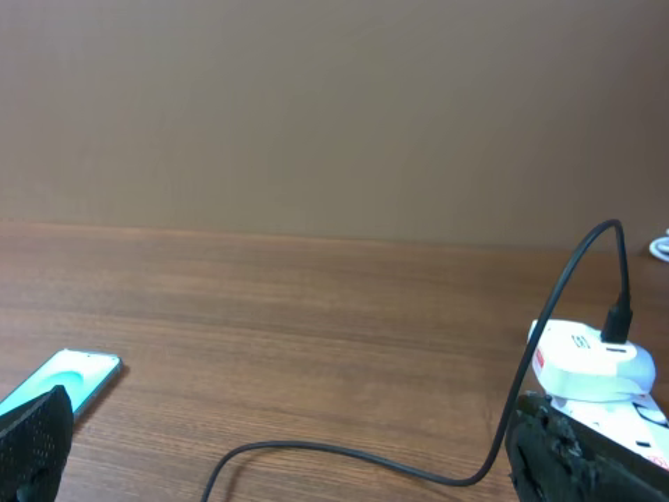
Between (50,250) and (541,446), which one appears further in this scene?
(50,250)

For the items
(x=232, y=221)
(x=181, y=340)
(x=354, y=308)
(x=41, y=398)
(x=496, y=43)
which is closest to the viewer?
(x=41, y=398)

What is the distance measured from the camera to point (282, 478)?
0.963ft

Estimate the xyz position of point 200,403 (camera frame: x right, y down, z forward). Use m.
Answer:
(-0.107, 0.122, 0.351)

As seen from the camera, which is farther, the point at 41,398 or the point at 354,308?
the point at 354,308

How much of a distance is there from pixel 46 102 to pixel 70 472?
0.544m

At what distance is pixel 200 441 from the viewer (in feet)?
1.044

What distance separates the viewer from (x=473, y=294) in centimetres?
51.7

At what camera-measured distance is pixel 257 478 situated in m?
0.292

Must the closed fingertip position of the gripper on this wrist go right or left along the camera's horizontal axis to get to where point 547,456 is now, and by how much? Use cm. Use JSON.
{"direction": "right", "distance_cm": 4.8}

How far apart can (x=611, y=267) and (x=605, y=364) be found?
0.307 meters

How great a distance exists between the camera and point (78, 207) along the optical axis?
2.230ft

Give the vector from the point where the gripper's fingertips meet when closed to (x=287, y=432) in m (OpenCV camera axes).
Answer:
(-0.025, 0.099, 0.235)

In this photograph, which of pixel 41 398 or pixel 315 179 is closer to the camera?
pixel 41 398

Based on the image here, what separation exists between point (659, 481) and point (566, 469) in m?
0.016

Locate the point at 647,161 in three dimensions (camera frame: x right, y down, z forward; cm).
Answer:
(37.3, -10.8, 57.5)

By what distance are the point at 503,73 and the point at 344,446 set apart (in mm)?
456

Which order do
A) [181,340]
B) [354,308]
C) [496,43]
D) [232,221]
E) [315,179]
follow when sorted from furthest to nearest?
[232,221], [315,179], [496,43], [354,308], [181,340]

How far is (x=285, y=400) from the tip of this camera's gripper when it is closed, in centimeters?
27.9

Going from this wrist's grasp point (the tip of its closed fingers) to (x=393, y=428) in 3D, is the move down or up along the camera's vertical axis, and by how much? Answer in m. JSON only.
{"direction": "down", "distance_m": 0.096}

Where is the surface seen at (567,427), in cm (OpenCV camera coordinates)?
(4.0, 3.0, 8.1)

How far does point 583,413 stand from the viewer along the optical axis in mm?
323

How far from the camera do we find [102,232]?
66.3cm

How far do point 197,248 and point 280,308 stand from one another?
199mm

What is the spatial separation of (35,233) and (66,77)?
24.4 centimetres

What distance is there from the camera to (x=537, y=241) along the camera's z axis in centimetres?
63.1

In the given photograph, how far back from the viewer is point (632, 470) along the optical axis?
68 mm
